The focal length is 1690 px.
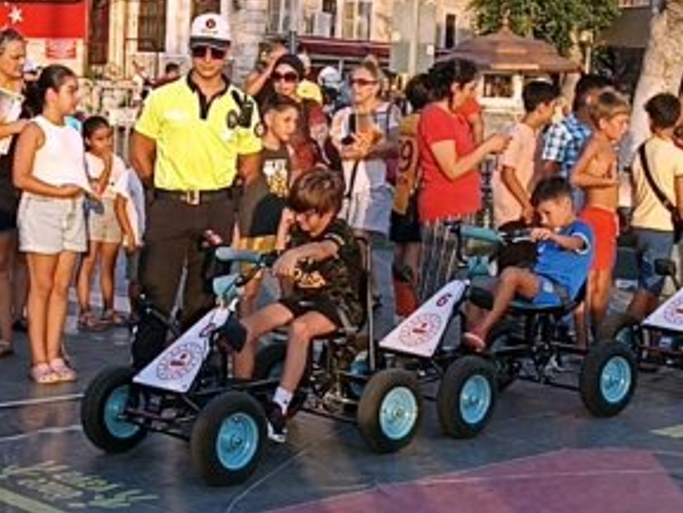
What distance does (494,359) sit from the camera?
8893mm

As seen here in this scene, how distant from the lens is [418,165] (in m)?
10.7

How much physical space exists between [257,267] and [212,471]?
3.61 feet

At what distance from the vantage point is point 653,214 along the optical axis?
1057 cm

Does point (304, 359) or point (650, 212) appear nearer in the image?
point (304, 359)

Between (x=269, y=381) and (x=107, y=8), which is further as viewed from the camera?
(x=107, y=8)

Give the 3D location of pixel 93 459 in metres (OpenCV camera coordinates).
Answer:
(-1.12, 0.91, 7.55)

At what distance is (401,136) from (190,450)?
4.64 m

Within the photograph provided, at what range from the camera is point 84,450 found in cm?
773

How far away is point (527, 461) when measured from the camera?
798 centimetres

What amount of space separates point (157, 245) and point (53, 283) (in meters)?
0.86

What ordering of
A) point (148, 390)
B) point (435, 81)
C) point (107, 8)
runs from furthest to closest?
point (107, 8) > point (435, 81) > point (148, 390)

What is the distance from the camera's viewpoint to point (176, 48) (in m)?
51.9

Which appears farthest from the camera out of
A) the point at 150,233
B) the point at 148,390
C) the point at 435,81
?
the point at 435,81

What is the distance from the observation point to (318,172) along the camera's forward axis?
7.71 metres

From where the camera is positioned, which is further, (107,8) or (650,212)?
(107,8)

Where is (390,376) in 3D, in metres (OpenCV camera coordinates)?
(0.22, 0.55, 7.76)

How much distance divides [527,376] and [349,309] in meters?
1.86

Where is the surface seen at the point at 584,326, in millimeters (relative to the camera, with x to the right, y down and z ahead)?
(1351, 393, 9591)

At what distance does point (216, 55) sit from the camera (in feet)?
28.8

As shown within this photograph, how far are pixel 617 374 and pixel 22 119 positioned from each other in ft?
12.4

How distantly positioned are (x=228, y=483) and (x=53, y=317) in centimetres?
254

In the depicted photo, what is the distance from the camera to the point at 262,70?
462 inches
